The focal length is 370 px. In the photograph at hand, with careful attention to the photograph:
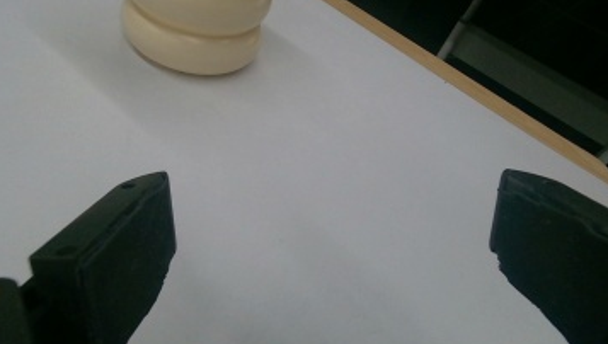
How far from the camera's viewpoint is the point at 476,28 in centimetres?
159.8

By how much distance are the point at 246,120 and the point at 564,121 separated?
1.804m

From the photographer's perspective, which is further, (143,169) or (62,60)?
(62,60)

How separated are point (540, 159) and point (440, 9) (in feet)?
5.096

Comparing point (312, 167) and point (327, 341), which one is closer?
point (327, 341)

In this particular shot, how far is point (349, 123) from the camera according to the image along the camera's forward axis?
0.959 ft

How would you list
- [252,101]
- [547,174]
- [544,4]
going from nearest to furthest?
[252,101] < [547,174] < [544,4]

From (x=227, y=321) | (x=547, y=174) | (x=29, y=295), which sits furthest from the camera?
(x=547, y=174)

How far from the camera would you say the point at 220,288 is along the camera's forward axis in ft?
0.564

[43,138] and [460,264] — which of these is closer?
[43,138]

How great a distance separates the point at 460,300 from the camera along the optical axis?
0.213 meters

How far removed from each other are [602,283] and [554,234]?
0.012 meters

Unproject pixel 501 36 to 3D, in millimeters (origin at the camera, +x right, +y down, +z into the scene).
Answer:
(846, -581, 1572)

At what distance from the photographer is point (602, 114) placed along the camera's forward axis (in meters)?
1.515

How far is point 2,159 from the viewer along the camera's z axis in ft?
0.583

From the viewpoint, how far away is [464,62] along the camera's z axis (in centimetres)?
179.4

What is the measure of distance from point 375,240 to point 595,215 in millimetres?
155

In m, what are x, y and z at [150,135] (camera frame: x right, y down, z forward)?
(-0.091, -0.022, 0.218)

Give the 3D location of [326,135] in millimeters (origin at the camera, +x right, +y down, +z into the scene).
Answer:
(16, -27, 273)

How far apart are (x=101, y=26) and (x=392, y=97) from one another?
247 millimetres

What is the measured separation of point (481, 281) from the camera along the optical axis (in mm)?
227

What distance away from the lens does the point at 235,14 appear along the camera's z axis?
236 mm
